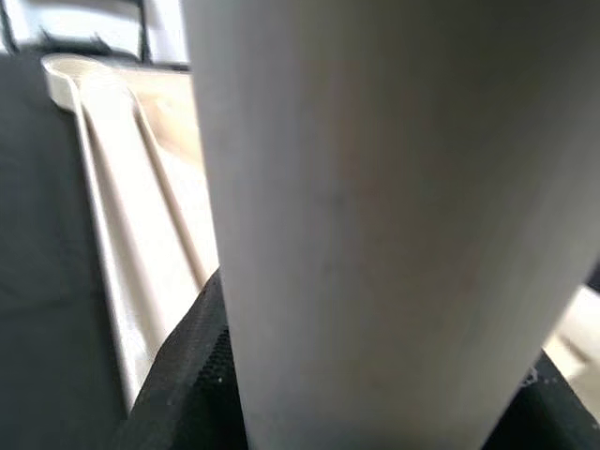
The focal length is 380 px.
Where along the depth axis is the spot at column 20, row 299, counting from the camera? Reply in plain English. That's 19.1 cm.
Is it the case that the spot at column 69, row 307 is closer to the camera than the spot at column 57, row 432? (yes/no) no
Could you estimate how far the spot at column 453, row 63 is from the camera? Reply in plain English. The spot at column 453, row 63 sits about 3.7 cm away.
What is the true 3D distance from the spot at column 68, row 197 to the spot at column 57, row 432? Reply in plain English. Straight line: 14.9 cm.
